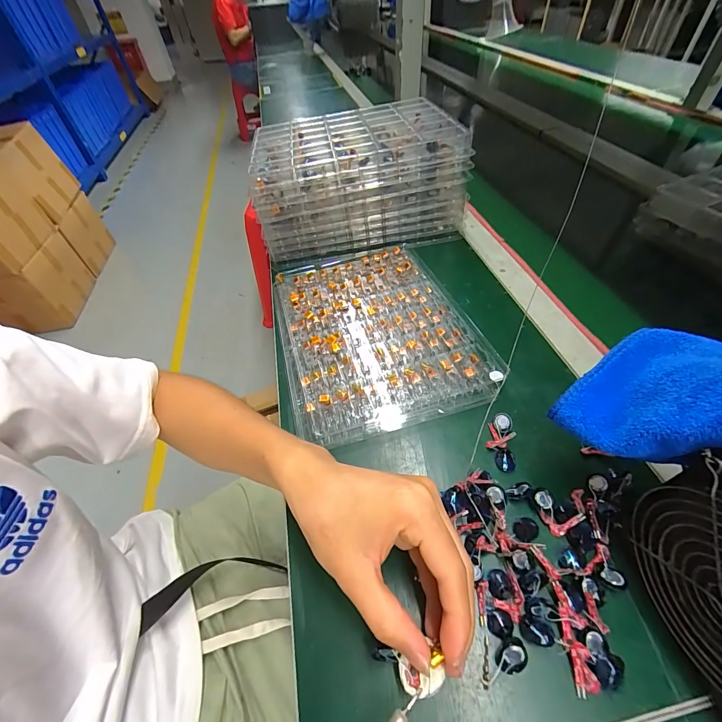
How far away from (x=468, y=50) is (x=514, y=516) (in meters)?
2.189

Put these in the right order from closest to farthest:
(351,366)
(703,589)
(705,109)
(703,589), (351,366), (705,109)

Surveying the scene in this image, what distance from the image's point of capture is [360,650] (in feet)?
0.746

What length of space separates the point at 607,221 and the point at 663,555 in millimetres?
716

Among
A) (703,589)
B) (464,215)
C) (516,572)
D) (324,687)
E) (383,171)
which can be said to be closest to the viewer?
(703,589)

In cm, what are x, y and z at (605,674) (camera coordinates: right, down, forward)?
(14.1, 18.1, 19.7)

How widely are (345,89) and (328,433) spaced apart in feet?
4.522

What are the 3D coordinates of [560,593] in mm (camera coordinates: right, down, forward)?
(130, 152, 224)

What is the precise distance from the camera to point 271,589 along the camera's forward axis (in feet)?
1.408

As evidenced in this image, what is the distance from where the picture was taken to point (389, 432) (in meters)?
0.315

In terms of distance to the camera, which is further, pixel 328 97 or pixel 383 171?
pixel 328 97

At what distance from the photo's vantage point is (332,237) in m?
0.503

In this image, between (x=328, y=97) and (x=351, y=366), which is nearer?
(x=351, y=366)

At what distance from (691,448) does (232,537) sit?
0.481 m

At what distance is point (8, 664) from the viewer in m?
0.228

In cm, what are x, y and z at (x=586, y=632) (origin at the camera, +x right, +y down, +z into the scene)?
(14.0, 16.8, 21.2)

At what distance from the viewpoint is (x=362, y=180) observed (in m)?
0.450

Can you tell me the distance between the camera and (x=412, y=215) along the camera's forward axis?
19.47 inches

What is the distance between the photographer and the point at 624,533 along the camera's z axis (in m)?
0.247

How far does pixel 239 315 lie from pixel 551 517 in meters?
1.789

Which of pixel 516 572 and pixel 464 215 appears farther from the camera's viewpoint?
pixel 464 215

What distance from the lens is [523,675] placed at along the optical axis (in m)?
0.209

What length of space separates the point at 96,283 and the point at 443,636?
8.491ft
